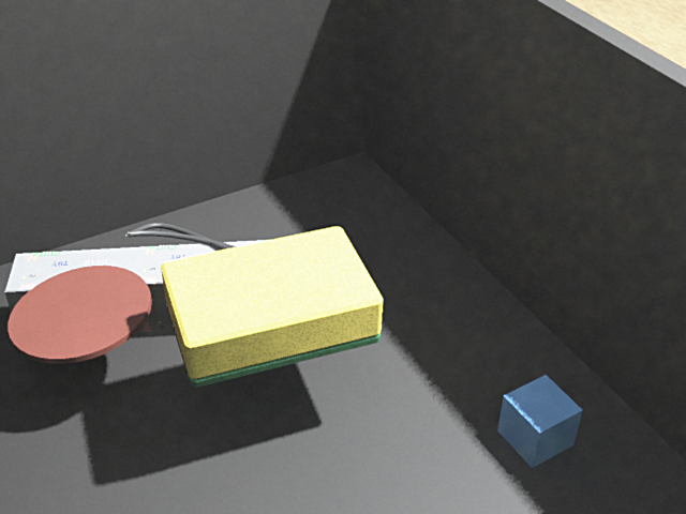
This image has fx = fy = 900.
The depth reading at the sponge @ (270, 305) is 19.5 inches.
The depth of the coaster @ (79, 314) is 21.7 inches.
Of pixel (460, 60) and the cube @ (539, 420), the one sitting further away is pixel (460, 60).
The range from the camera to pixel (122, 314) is 21.6 inches.
